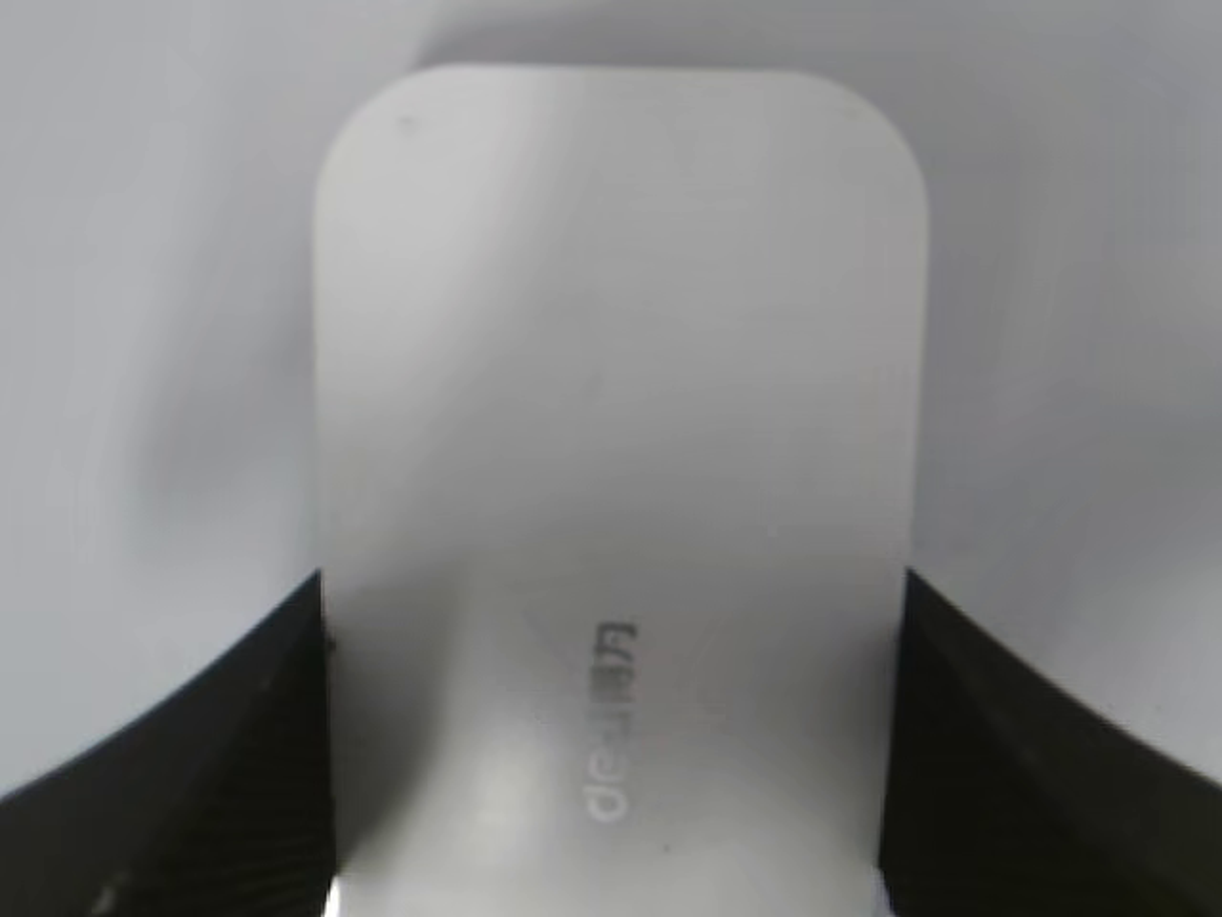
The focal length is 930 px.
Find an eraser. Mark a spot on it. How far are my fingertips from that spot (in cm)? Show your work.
Where the fingertips would meet: pixel (606, 620), depth ≈ 12.1 cm
Eraser: pixel (611, 344), depth ≈ 9.8 cm
Forward = object depth - fingertip depth = 9.8 - 12.1 = -2.3 cm
Right of the fingertips ≈ 0.1 cm
Down from the fingertips ≈ -3.4 cm
Distance = √(forward² + right² + down²) = √((-2.3)² + 0.1² + (-3.4)²) = 4.1 cm
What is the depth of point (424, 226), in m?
0.096
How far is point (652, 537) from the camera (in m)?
0.101
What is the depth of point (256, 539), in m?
0.134
